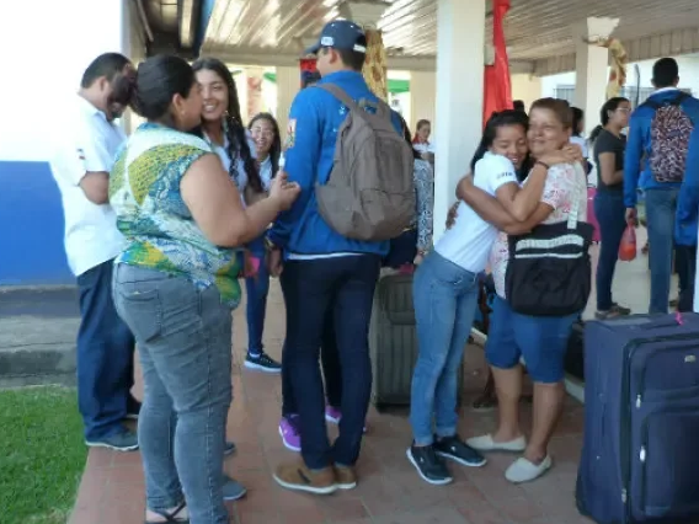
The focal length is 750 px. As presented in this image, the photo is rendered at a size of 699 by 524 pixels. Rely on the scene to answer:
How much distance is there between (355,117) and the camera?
8.32ft

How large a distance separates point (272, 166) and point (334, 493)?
2222 mm

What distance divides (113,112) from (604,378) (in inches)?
84.7

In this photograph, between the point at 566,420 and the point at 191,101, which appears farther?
the point at 566,420

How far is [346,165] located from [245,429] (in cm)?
156

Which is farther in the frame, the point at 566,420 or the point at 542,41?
the point at 542,41

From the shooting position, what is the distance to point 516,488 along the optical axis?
9.52 feet

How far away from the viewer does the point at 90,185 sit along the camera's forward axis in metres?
2.91

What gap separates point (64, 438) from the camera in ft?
11.1

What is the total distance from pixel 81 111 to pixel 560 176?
187 cm

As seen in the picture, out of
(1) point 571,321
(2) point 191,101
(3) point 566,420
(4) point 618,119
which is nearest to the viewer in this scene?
(2) point 191,101

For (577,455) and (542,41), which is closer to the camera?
(577,455)

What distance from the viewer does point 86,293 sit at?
3.18 metres

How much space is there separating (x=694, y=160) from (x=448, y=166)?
1968 millimetres

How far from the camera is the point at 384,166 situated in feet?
8.37

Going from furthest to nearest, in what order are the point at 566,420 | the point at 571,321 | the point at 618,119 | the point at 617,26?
the point at 617,26 → the point at 618,119 → the point at 566,420 → the point at 571,321

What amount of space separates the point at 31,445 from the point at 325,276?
5.52 ft

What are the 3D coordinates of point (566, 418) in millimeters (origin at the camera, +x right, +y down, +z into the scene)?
(1067, 771, 3667)

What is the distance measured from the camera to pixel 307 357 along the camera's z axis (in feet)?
8.93

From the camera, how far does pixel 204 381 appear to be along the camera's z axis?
225 cm

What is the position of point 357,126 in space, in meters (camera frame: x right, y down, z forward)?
(0.03, -0.46, 2.52)

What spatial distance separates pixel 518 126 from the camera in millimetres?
2861

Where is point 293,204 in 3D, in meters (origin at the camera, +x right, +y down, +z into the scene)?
(-0.19, -0.20, 2.57)
